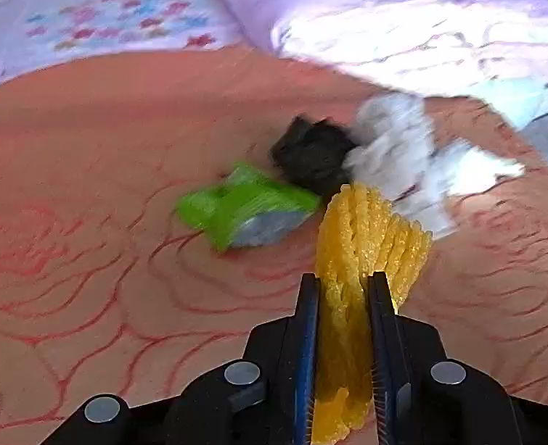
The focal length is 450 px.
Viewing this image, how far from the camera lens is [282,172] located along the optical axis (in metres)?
0.283

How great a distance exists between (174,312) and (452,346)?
5.26 inches

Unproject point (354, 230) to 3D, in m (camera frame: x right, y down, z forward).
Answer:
(0.024, 0.002, 0.132)

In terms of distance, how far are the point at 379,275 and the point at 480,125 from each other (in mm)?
299

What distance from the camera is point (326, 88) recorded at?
1.317 feet

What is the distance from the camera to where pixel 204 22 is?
0.831 metres

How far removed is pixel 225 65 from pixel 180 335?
1.013 feet

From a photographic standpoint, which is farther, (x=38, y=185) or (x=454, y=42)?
(x=454, y=42)

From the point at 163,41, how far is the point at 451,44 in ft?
1.742

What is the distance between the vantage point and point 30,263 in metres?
0.216

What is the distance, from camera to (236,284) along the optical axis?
0.725 feet

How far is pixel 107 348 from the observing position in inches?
7.40

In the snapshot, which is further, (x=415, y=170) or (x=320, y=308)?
(x=415, y=170)

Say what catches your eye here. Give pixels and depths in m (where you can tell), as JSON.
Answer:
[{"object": "yellow foam fruit net", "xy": [364, 256]}, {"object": "green wrapper", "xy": [241, 206], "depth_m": 0.227}]

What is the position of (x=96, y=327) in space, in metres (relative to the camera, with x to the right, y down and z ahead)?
(-0.084, 0.050, 0.196)

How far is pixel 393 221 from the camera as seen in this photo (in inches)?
5.54

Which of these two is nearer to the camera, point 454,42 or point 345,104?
point 345,104

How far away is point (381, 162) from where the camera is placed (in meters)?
0.213
